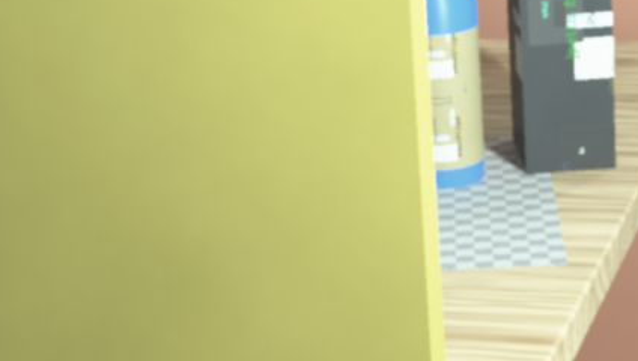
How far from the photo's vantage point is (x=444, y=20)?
1325 millimetres

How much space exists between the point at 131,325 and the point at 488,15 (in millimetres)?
1050

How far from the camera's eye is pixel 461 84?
1343 millimetres

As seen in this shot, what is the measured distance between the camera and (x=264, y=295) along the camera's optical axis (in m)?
0.799

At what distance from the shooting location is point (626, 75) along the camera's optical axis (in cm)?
162.9

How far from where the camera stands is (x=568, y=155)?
1377mm

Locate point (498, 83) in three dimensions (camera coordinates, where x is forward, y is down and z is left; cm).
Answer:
(163.6, -8.6, -15.9)

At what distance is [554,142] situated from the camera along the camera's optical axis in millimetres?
1374

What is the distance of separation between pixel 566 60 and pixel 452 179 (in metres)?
0.121

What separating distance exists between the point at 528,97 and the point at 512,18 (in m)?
0.073

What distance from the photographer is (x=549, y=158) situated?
1378 mm

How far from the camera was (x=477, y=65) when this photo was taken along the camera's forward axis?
1.354 meters

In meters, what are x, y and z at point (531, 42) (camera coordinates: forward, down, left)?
(1.351, -0.101, -0.156)

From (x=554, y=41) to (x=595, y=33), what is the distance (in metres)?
0.030
